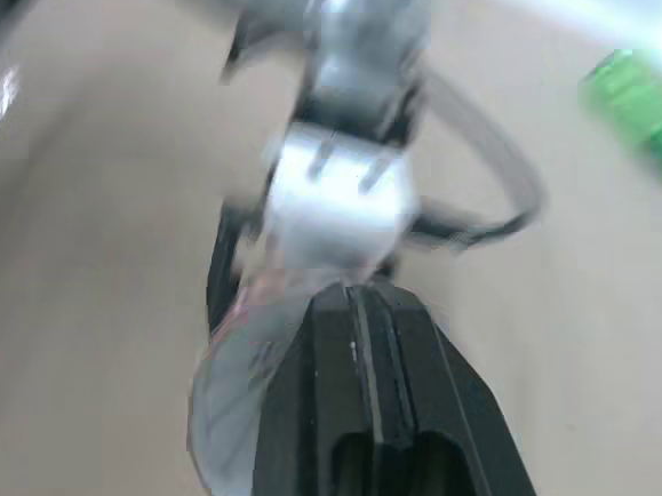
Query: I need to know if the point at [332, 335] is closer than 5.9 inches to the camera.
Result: yes
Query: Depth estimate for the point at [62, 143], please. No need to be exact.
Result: 10 inches
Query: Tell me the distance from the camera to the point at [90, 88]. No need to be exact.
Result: 11 inches
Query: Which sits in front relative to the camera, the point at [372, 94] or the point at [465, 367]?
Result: the point at [465, 367]
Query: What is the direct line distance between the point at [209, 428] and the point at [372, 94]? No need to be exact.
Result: 6 inches
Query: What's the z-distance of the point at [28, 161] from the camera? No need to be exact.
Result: 10 inches
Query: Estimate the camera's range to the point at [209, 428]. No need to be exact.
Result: 4 inches
